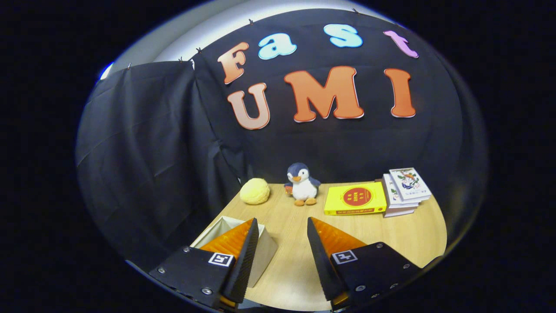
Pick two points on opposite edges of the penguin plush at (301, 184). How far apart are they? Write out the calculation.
Real size ≈ 13.9 cm
Opposite edges: (289, 182), (318, 187)
Size in pixels = √((318 − 289)² + (187 − 182)²) = 29 px
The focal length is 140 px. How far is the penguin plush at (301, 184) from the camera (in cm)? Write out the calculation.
Depth = focal length × real size / size in pixels = 140 × 13.9 / 29 = 67.1 cm
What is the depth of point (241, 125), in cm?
93.1
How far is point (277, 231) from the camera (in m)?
0.54
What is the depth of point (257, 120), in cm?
84.4
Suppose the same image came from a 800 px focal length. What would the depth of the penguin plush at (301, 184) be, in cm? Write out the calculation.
Depth = focal length × real size / size in pixels = 800 × 13.9 / 29 = 383.4 cm
